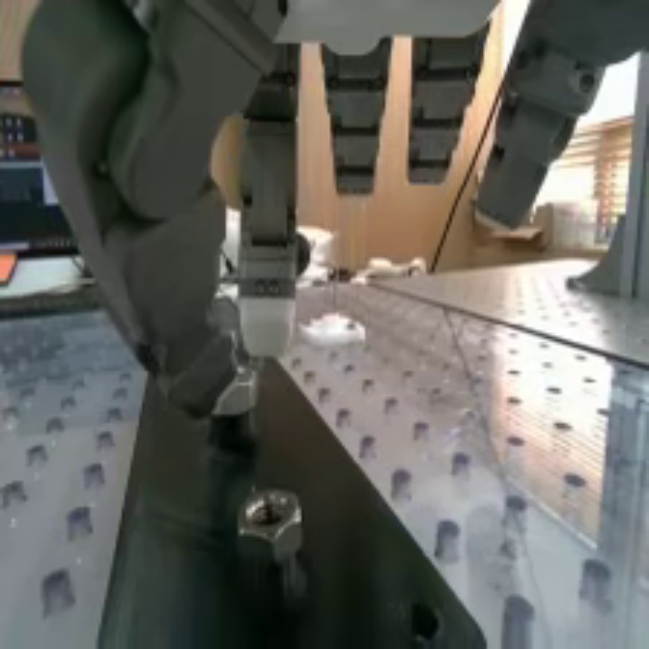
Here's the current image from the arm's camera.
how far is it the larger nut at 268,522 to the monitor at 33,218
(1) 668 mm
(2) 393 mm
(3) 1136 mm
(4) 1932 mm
(3) 1136 mm
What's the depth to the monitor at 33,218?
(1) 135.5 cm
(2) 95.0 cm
(2) 95.0 cm
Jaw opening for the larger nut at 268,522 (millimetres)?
12 mm
